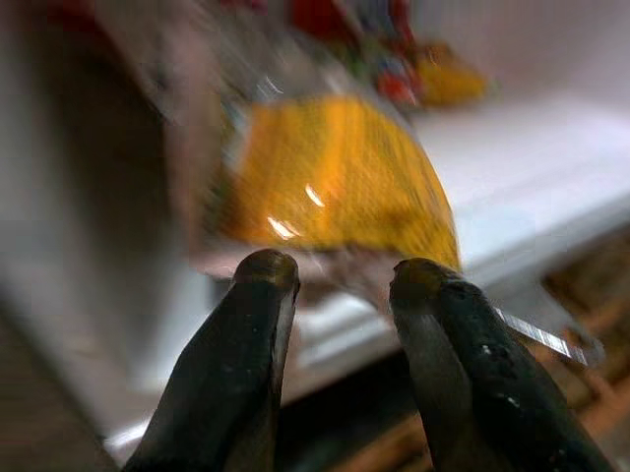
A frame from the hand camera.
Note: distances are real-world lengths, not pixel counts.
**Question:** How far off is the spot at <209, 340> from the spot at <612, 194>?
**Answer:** 25.3 cm

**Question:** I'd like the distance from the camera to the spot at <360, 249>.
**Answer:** 11.3 cm

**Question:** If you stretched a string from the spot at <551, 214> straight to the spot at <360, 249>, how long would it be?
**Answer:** 14.5 cm

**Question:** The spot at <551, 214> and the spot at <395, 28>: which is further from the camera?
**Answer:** the spot at <395, 28>

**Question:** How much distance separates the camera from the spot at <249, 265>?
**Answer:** 8.9 cm

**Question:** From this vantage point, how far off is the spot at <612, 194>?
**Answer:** 22.8 cm

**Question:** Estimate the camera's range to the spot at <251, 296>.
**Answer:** 7.5 cm

